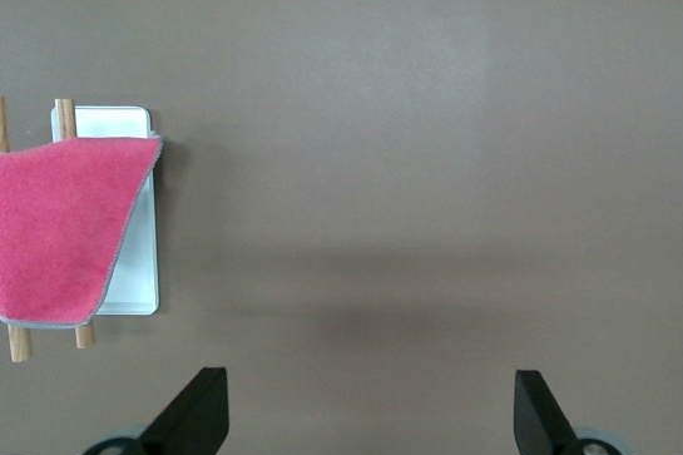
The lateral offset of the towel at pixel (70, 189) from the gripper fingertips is 0.300 m to the left.
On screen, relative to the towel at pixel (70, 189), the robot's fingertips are lower.
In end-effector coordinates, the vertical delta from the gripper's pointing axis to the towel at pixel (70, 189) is 0.042 m up.
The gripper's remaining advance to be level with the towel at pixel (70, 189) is 0.287 m.
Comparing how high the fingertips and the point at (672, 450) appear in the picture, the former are higher.
